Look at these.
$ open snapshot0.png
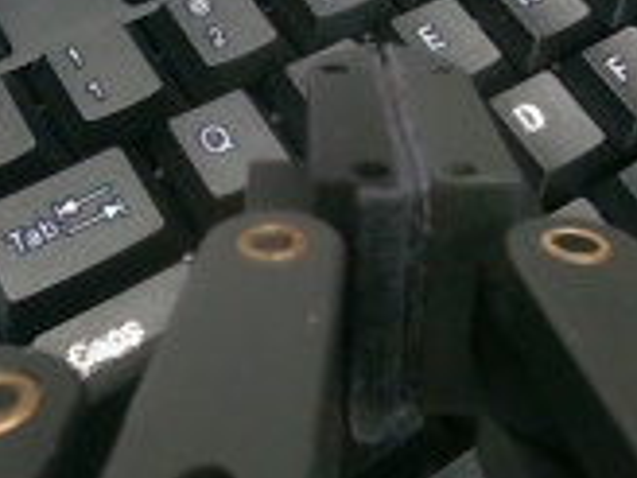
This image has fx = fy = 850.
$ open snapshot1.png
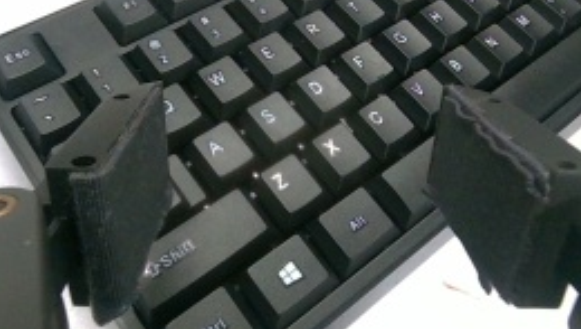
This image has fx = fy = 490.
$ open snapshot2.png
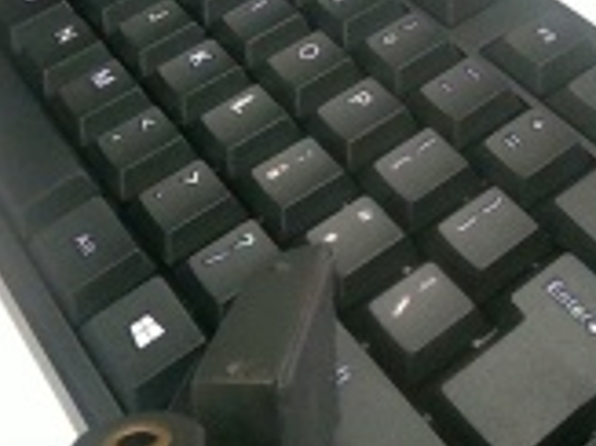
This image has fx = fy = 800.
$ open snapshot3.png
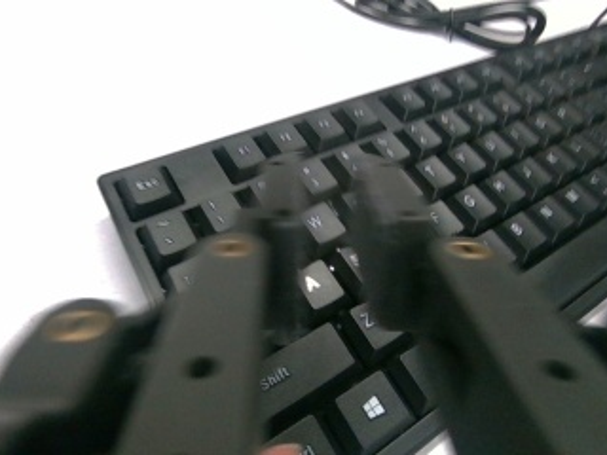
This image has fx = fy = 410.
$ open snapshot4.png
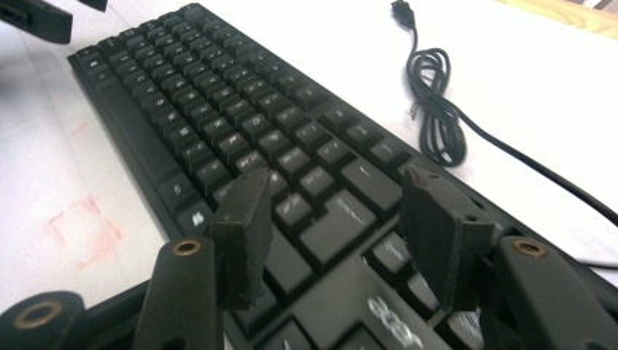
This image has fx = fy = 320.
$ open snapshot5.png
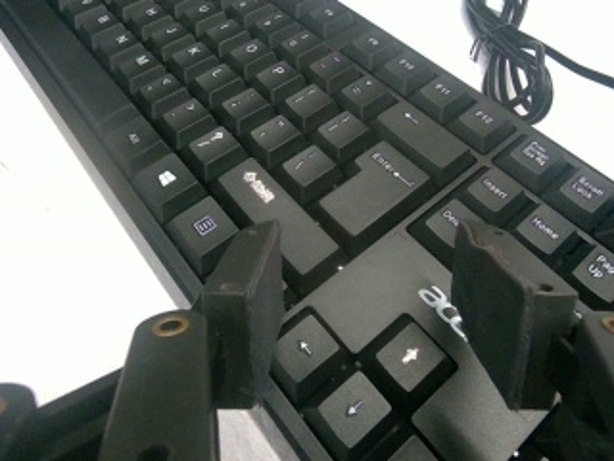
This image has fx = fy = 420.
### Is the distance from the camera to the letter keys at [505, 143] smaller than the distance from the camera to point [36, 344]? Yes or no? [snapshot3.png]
no

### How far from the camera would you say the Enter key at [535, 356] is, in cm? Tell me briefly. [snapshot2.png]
Approximately 12.1 centimeters.

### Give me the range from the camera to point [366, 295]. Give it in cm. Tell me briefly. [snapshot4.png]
Depth: 12.8 centimeters.

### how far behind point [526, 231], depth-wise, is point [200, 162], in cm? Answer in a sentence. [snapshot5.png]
My estimate is 2.3 centimeters.

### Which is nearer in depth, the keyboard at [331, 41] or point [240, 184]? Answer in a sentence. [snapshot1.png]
Point [240, 184] is the nearer one.

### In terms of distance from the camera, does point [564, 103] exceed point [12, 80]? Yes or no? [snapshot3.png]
yes

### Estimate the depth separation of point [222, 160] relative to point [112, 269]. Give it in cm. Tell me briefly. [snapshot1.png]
5.8 centimeters farther.

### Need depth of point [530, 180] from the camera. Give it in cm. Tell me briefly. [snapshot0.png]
12.0 centimeters from the camera.

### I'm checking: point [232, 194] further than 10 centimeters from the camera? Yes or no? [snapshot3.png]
yes

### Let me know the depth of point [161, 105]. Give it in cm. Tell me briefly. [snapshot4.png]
20.9 centimeters, roughly.

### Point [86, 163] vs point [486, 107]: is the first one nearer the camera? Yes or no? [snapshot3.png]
yes

